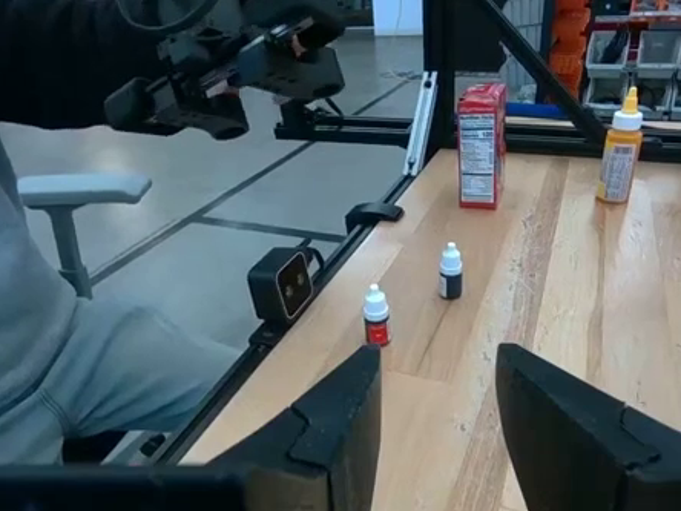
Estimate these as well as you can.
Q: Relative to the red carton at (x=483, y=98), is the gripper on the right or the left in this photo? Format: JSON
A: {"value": "left"}
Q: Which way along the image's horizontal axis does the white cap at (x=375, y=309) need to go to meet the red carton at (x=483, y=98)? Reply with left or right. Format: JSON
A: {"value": "right"}
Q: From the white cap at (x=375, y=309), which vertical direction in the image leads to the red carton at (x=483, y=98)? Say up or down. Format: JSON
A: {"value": "up"}
